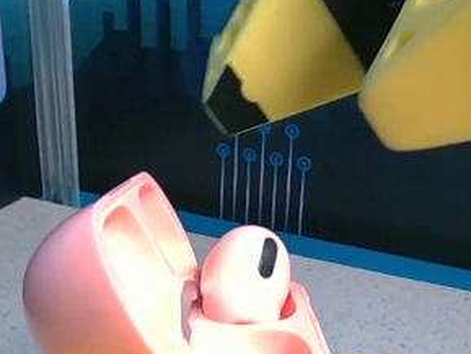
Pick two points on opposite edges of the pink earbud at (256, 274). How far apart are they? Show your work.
Real size ≈ 1.4 cm
Edge pixels: (201, 274), (289, 274)
Size in pixels = 289 - 201 = 88 px
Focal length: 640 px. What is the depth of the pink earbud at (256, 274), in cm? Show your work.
Depth = focal length · real size / size in pixels = 640 · 1.4 / 88 = 10.2 cm
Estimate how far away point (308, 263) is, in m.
0.73
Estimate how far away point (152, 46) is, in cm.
81.7
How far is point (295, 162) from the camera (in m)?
0.79
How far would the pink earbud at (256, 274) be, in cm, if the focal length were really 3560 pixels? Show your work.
Depth = focal length · real size / size in pixels = 3560 · 1.4 / 88 = 56.6 cm
